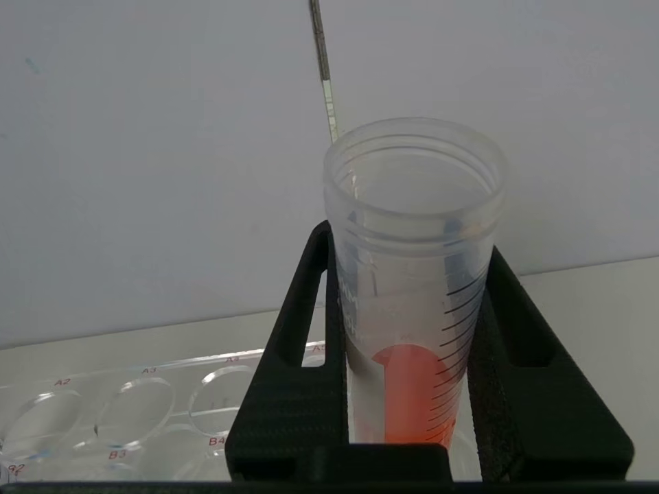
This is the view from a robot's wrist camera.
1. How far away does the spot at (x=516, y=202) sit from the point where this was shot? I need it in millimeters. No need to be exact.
~282 millimetres
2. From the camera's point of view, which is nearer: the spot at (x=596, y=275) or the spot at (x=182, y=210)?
the spot at (x=182, y=210)
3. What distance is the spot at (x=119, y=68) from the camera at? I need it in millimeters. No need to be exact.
~230 millimetres
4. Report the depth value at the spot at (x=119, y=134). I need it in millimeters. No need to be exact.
~252 millimetres
